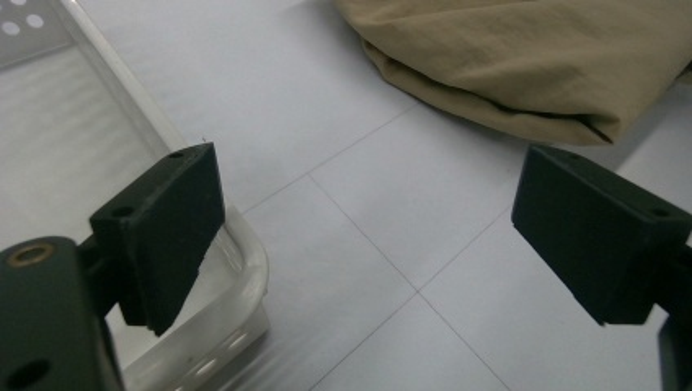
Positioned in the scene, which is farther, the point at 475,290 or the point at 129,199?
the point at 475,290

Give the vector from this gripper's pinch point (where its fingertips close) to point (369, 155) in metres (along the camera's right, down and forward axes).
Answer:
(0.010, -0.021, 0.115)

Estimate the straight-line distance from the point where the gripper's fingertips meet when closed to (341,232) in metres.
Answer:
0.089

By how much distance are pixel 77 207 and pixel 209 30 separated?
171 millimetres

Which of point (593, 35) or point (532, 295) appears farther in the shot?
point (593, 35)

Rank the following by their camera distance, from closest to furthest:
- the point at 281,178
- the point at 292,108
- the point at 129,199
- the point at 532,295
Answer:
the point at 129,199 < the point at 532,295 < the point at 281,178 < the point at 292,108

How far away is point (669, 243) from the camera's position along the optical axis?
0.208 ft

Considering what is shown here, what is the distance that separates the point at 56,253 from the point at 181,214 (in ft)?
0.075

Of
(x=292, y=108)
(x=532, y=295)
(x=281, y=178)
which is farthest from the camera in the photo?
(x=292, y=108)

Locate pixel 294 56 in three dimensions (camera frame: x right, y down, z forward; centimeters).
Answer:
(-3.9, -10.7, 27.0)

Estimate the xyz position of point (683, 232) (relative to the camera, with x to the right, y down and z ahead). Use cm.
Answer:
(6.0, 0.6, 6.2)

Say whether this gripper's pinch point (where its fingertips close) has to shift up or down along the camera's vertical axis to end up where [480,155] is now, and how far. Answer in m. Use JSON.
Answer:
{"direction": "up", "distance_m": 0.021}

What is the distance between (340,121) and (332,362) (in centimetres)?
14.8

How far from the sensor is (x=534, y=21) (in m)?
0.224

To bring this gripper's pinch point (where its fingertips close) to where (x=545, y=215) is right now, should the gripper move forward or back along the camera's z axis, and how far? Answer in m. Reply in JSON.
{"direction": "back", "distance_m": 0.020}

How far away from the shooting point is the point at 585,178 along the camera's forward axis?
0.077 metres

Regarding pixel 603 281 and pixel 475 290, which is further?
pixel 475 290

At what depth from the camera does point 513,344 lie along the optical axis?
16.7 cm

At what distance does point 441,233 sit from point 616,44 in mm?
162

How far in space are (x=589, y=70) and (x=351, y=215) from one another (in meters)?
0.160

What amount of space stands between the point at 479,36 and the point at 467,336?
0.174 m

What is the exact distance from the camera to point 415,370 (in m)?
0.158

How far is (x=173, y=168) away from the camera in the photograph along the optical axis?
81 millimetres

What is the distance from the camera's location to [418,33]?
0.729 feet

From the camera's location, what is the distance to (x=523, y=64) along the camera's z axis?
0.206m

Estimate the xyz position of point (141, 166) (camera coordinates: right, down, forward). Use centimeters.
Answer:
(-12.0, -1.7, 20.7)

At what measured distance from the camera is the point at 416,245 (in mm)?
192
